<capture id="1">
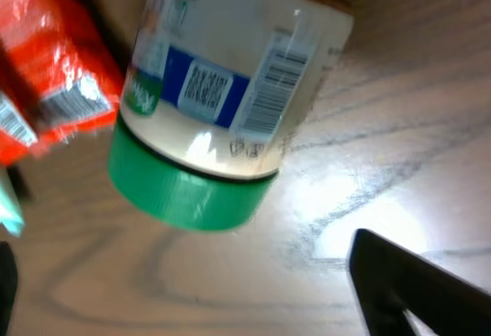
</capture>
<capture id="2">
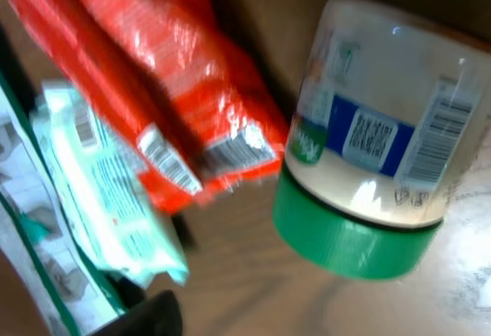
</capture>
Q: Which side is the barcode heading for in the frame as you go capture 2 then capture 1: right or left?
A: left
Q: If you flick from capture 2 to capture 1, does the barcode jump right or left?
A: left
